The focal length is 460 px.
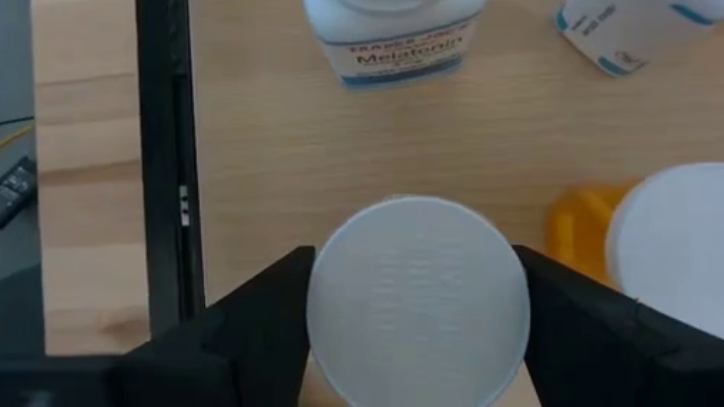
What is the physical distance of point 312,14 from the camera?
11.2 cm

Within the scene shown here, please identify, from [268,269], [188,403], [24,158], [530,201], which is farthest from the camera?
[24,158]

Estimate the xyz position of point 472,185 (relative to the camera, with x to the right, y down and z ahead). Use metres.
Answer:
(0.042, -0.007, 0.173)

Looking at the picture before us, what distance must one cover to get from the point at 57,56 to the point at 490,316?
1.250ft

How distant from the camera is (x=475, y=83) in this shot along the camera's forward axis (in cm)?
17.3

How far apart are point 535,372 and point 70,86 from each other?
0.38 meters

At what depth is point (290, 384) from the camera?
87 mm

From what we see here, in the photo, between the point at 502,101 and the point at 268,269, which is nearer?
the point at 268,269

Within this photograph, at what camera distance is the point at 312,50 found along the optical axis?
179 millimetres

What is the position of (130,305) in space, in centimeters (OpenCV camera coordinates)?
(-16.7, 7.3, 33.8)

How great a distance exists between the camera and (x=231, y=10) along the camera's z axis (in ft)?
0.60

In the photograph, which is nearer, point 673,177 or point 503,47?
point 673,177

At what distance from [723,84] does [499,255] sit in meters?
0.14

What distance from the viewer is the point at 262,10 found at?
18.1cm

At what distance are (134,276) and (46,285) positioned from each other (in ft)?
0.23

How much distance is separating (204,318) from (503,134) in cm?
13.4

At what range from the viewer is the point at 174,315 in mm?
152

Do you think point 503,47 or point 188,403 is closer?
point 188,403

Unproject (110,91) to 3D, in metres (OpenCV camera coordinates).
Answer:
(-0.184, -0.082, 0.339)

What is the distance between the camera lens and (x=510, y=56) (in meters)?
0.17

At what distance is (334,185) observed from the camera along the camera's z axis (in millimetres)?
179

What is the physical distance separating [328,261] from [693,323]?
0.08 meters

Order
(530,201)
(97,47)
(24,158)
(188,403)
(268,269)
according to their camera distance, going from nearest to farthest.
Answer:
(188,403)
(268,269)
(530,201)
(97,47)
(24,158)
